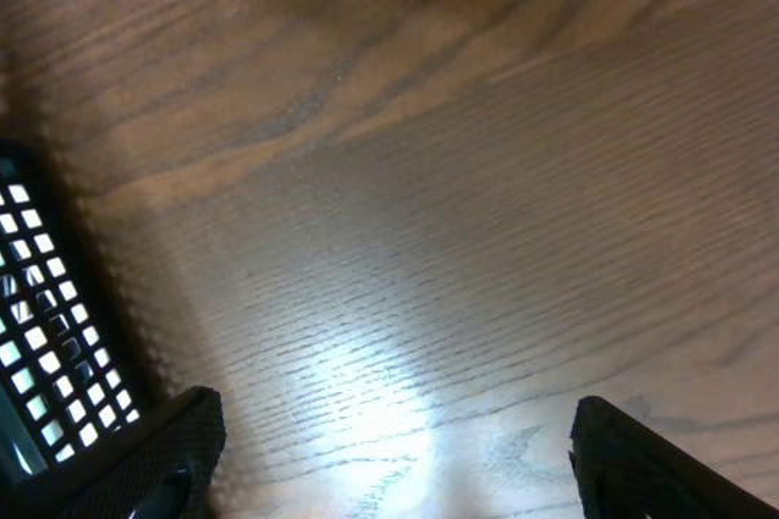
The arm's lateral step to align the jaws with the black basket @ (41, 381) is 0.145 metres to the left.
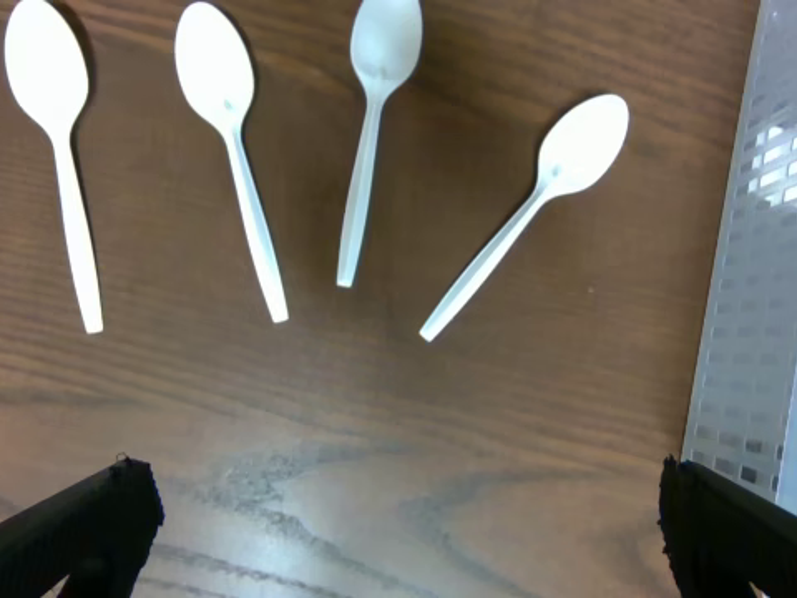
The arm's lateral step to align the jaws with the spoon @ (585, 138) is 0.101 metres to the right.
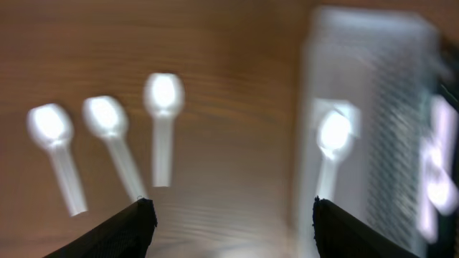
The arm's lateral step to align the jaws with the spoon @ (105, 118) is 0.191 metres to the left.
